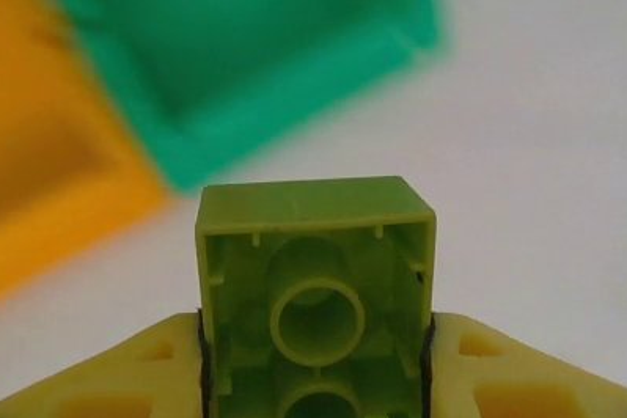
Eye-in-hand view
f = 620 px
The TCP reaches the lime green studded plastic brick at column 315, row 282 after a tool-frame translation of 1 mm left, 20 mm up and 7 mm back.
